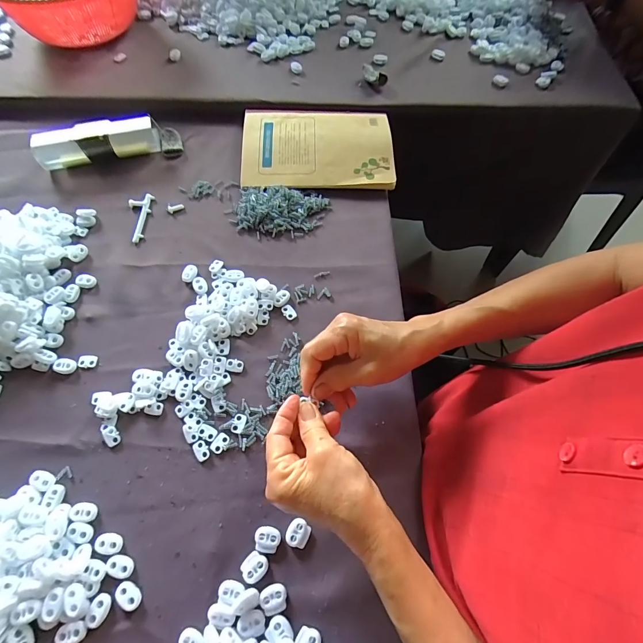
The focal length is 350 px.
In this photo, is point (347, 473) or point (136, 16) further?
point (136, 16)

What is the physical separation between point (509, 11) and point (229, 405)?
0.821m

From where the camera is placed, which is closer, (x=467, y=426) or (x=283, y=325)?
(x=467, y=426)

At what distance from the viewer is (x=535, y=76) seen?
1.866ft

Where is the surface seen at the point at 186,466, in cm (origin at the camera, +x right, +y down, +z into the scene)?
(-12.8, 13.8, 33.0)

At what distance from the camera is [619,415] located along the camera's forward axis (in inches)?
8.12

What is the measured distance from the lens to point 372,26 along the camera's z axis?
2.022ft

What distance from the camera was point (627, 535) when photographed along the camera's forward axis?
16.5 centimetres

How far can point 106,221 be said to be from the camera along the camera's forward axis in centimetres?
45.2

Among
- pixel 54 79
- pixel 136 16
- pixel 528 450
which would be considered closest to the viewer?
pixel 528 450

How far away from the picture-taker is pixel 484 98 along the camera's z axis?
21.43 inches

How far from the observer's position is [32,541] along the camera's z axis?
0.967ft

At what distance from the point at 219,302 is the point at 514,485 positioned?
0.324m

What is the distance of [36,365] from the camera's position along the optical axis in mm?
367

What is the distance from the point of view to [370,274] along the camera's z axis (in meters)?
0.424

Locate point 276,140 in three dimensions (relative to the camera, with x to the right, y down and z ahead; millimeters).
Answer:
(-63, -256, 491)

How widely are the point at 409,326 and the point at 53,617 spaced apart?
37.3cm

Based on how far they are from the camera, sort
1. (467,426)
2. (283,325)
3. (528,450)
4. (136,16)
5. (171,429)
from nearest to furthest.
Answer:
(528,450) → (467,426) → (171,429) → (283,325) → (136,16)

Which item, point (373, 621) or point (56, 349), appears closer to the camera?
point (373, 621)

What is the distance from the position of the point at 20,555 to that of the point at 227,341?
0.245 m

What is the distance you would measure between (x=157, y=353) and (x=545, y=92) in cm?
68.9

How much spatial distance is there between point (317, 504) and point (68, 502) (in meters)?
0.243

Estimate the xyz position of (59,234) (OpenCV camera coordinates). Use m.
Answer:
(-0.324, -0.108, 0.429)
